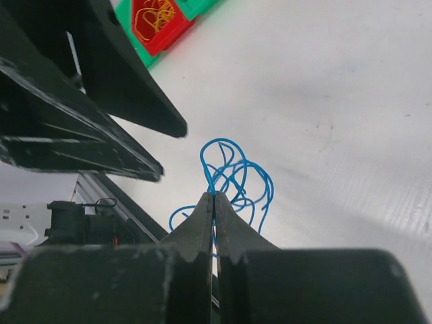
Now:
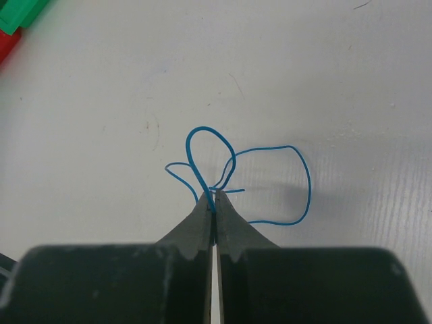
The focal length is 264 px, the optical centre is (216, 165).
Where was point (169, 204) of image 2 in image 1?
[328, 211]
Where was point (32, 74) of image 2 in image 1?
[198, 56]
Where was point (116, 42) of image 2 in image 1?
[296, 34]
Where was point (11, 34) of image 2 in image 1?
[190, 20]
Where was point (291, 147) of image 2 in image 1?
out of view
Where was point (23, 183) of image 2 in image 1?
[171, 153]
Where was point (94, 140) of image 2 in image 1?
[252, 128]
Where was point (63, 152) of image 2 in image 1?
[215, 132]
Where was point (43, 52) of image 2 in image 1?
[214, 37]
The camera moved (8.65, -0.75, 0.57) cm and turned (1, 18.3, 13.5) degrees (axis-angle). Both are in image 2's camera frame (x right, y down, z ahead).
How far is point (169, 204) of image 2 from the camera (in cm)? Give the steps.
In image 1: (328, 211)
Lens distortion: small
Without the rotation = (328, 211) rotated by (-1, -18.3, -13.5) degrees = (246, 196)
Shift in x = 246 - 169 = 77 px
Pixels from centre = 246 - 216 = 30 px
Depth = (focal length * move right - pixels from centre * move ahead) / shift = (264 * 8.65 - 30 * 0.57) / 77 = (2283.6 - 17.1) / 77 = 2266.5 / 77 = 29.4 cm
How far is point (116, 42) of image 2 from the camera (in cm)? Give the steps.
In image 1: (296, 34)
Lens distortion: small
Without the rotation = (296, 34) rotated by (-1, -18.3, -13.5) degrees = (179, 38)
Shift in x = 179 - 116 = 63 px
Pixels from centre = 179 - 216 = -37 px
Depth = (focal length * move right - pixels from centre * move ahead) / shift = (264 * 8.65 - (-37) * 0.57) / 63 = (2283.6 - (-21.09)) / 63 = 2304.69 / 63 = 36.6 cm
